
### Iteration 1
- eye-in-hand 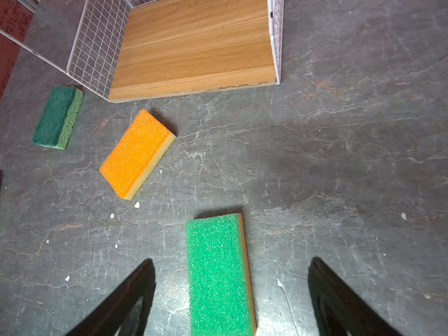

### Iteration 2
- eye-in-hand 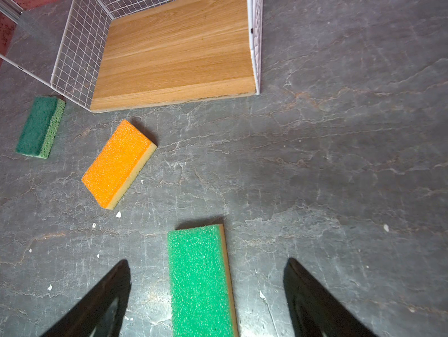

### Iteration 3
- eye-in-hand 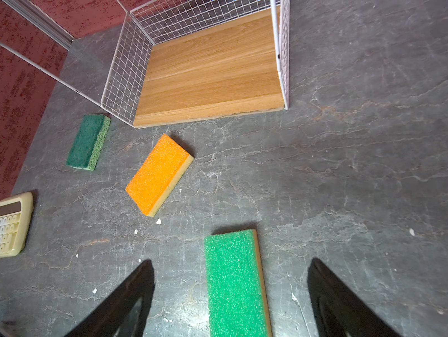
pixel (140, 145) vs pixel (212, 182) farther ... Pixel (140, 145).
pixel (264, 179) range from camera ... 26.4 cm.
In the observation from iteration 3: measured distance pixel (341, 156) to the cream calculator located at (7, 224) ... 68.2 cm.
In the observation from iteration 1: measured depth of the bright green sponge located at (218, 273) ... 21.1 cm.
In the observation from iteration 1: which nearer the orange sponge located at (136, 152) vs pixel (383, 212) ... Pixel (383, 212).
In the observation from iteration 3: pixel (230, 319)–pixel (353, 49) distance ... 36.7 cm.
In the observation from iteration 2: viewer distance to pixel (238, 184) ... 24.4 cm.
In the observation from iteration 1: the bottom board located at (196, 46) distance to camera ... 29.5 cm.
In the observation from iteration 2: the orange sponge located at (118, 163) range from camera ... 26.8 cm.
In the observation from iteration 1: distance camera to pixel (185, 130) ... 28.7 cm.
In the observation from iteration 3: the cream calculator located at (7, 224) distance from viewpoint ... 44.1 cm.
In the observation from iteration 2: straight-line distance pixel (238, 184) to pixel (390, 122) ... 17.4 cm.
